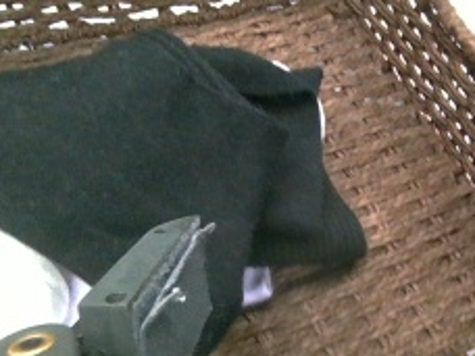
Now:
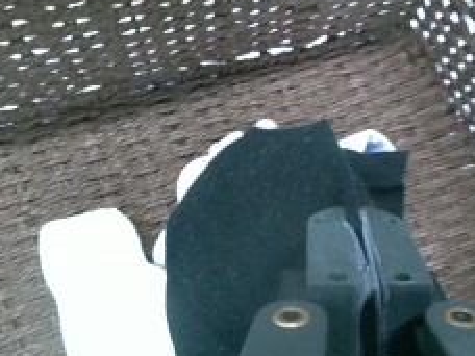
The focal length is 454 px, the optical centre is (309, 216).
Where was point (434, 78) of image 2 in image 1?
[364, 36]
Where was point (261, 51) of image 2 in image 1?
[158, 7]
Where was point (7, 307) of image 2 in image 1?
out of view
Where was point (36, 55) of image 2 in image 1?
out of view
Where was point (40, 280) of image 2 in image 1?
out of view
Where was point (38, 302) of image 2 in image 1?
out of view
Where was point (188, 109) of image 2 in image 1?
hidden
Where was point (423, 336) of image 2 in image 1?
on the gripper
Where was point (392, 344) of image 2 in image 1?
on the gripper
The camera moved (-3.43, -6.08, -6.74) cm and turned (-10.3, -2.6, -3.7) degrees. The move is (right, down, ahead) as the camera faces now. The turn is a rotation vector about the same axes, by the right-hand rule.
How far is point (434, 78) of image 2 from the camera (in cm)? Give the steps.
Match in image 1: (364, 36)
Lens distortion: small
With the camera's turn undone = (364, 36) rotated by (10.3, 2.6, 3.7) degrees = (407, -63)
Shift in y = -63 − 78 = -141 px
Pixels from centre = -63 − 216 = -279 px
Depth = (focal length × move down − pixels from centre × move ahead) ÷ shift = (454 × (-6.08) − (-279) × (-6.74)) ÷ (-141) = (-2760.32 − 1880.46) ÷ (-141) = -4640.78 ÷ (-141) = 32.9 cm
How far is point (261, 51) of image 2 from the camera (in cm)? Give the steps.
Match in image 1: (158, 7)
Lens distortion: small
With the camera's turn undone = (158, 7) rotated by (10.3, 2.6, 3.7) degrees = (183, -108)
Shift in y = -108 − 51 = -159 px
Pixels from centre = -108 − 216 = -324 px
Depth = (focal length × move down − pixels from centre × move ahead) ÷ shift = (454 × (-6.08) − (-324) × (-6.74)) ÷ (-159) = (-2760.32 − 2183.76) ÷ (-159) = -4944.08 ÷ (-159) = 31.1 cm
